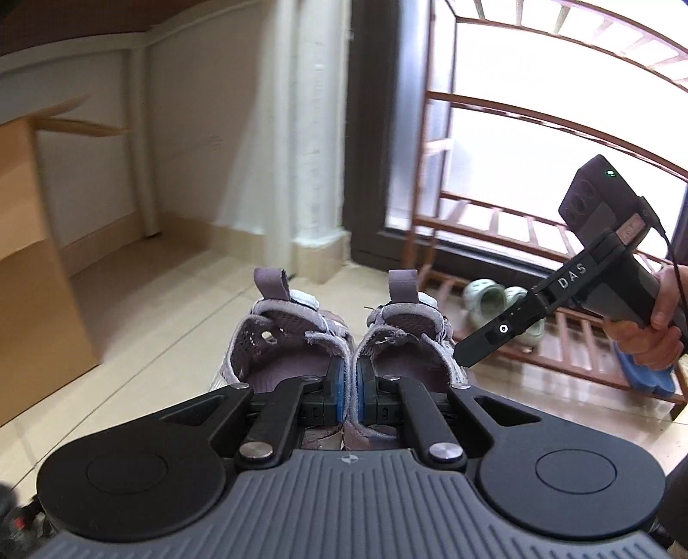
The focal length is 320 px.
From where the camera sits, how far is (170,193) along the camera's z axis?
0.94 m

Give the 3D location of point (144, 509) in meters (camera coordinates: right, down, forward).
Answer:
(-0.037, 0.039, 0.037)

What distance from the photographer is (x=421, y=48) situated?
1.864 feet

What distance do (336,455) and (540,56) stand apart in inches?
30.31

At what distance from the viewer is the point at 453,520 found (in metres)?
0.04

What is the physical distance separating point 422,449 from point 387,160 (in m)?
0.76

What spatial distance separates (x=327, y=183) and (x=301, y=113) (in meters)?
0.19

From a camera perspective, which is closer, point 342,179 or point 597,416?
point 597,416

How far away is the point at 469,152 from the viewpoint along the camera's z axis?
65.1cm

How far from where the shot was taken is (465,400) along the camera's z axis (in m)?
0.08

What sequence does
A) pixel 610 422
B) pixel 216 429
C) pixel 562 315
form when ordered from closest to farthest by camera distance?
pixel 216 429
pixel 610 422
pixel 562 315

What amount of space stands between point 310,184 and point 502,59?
1.719 feet

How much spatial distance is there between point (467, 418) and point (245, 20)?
0.89 m

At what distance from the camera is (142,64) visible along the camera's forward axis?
72.0cm

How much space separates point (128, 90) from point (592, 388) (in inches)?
60.52

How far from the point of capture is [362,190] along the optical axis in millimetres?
791

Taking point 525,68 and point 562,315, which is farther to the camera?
point 562,315

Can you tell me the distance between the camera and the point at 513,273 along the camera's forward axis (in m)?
0.71

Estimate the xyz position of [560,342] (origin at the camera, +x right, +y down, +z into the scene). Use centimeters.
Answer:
(43.2, 11.9, 56.6)

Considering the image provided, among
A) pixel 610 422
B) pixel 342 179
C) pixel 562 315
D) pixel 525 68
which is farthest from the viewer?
pixel 342 179

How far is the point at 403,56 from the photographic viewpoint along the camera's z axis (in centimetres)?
59.6

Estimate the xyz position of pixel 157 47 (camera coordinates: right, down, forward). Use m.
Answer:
(-0.634, -0.768, 0.686)

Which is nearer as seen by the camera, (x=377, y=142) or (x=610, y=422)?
(x=610, y=422)
